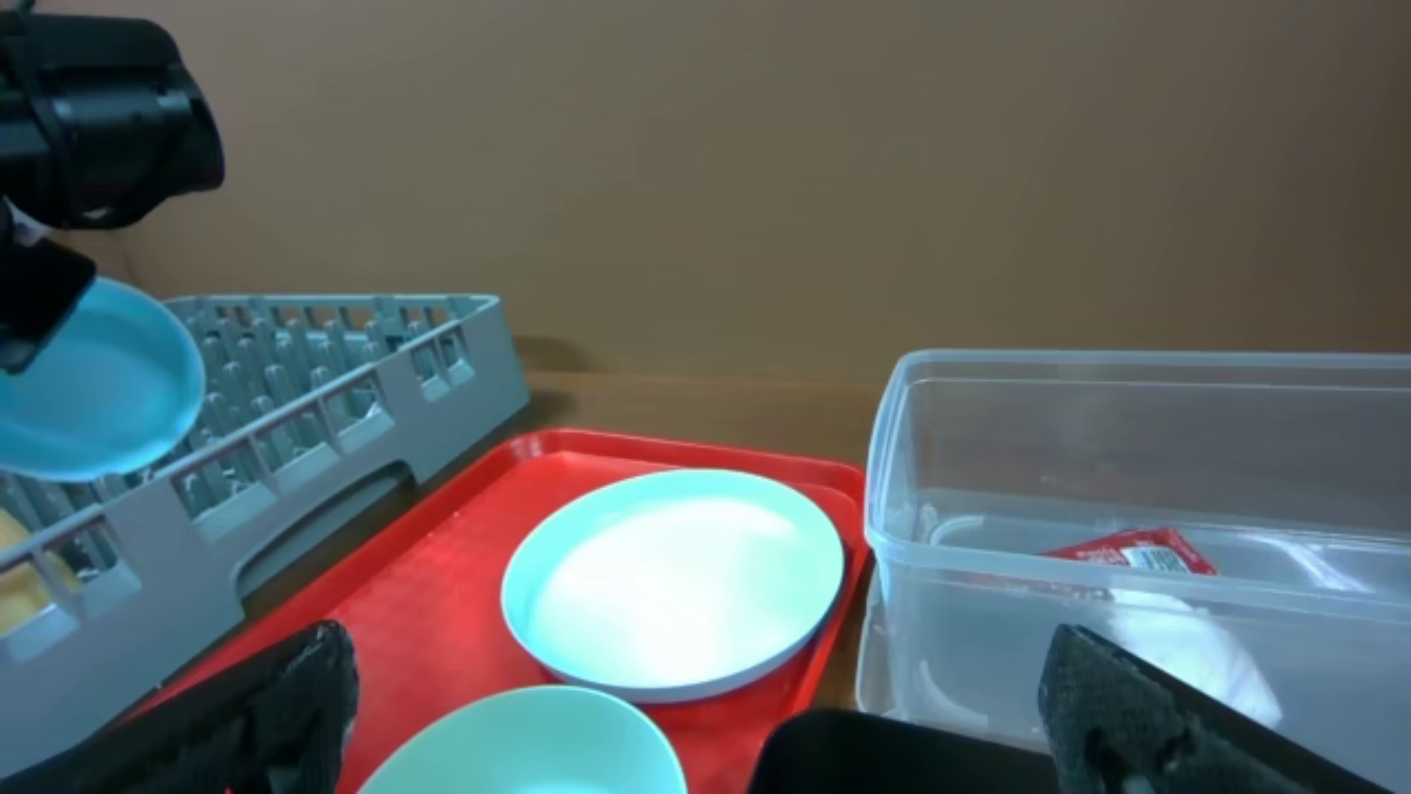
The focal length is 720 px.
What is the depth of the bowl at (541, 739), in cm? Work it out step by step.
Real span ≈ 9.6 cm
Edge pixels: (411, 739), (666, 739)
Span in pixels = 666 - 411 = 255 px
Distance from the camera = focal length · real span / span in pixels = 720 · 9.6 / 255 = 27.1 cm
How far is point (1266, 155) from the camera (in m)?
0.456
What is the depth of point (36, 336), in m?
0.321
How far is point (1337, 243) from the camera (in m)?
0.462
